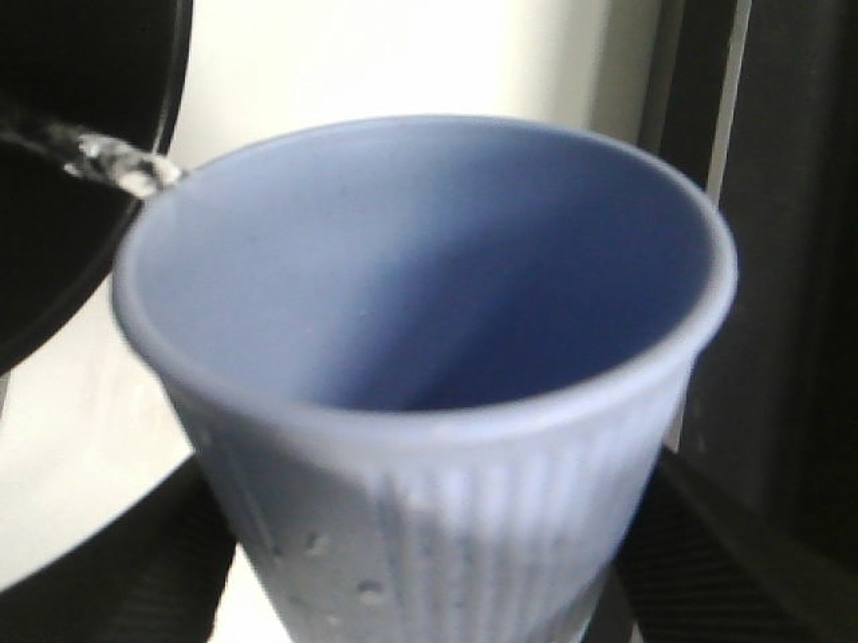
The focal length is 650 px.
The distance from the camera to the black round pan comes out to 18.3 cm.
